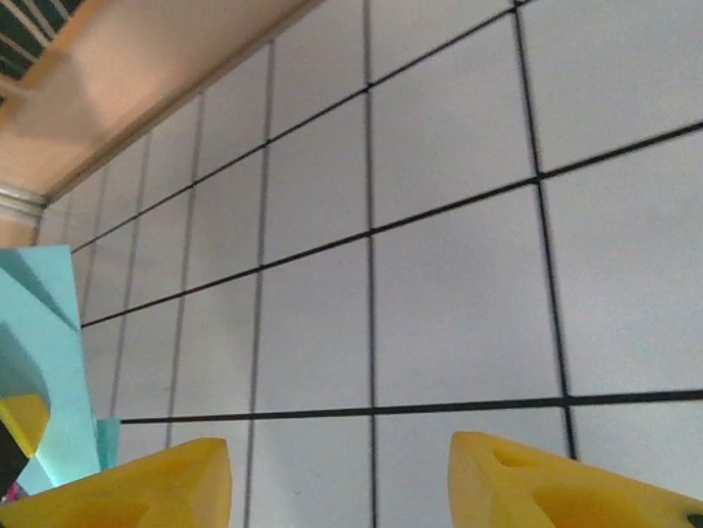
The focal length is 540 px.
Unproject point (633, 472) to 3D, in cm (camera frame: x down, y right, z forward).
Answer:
(7.5, 10.2, 19.9)

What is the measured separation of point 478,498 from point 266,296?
0.30 meters

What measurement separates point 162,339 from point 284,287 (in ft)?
0.50

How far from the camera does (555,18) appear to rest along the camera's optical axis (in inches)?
10.57

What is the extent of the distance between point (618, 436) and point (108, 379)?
0.43 metres

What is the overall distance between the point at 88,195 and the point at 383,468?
1.768ft

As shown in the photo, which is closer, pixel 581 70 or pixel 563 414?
pixel 563 414

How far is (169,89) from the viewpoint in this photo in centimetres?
54.3

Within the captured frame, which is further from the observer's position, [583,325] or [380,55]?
[380,55]

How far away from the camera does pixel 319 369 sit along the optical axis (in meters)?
0.32

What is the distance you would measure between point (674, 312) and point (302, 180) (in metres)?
0.24

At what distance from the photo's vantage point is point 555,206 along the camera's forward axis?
245 millimetres

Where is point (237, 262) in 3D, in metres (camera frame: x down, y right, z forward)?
(-0.001, -0.084, 0.398)

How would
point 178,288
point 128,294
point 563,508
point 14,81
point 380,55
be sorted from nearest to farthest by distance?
point 563,508, point 380,55, point 178,288, point 128,294, point 14,81

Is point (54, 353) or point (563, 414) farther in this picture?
point (54, 353)

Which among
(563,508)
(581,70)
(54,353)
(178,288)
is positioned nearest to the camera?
(563,508)

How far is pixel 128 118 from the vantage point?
592mm

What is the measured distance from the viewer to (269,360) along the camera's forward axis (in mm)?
347

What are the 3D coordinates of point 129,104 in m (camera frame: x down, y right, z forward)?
(-0.171, -0.239, 0.569)

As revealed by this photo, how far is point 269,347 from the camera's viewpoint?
1.148ft

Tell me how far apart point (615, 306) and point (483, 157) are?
0.328 feet

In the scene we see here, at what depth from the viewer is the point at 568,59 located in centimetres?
25.9

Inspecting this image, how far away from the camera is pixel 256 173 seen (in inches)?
16.12
